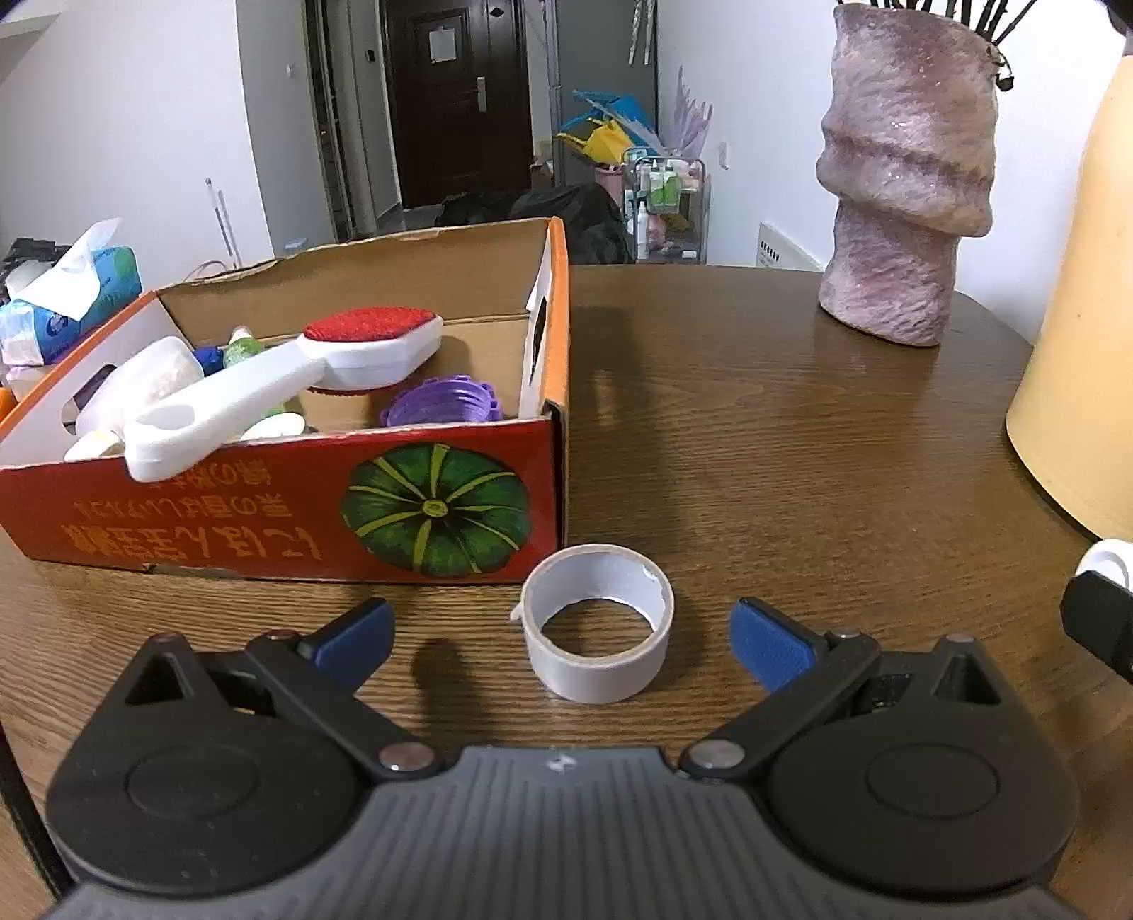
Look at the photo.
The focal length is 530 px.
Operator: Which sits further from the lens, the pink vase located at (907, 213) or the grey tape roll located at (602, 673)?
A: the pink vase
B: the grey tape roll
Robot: A
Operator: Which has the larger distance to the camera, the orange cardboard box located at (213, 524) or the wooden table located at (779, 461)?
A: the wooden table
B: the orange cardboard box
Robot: A
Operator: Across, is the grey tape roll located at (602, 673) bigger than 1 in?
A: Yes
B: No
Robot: A
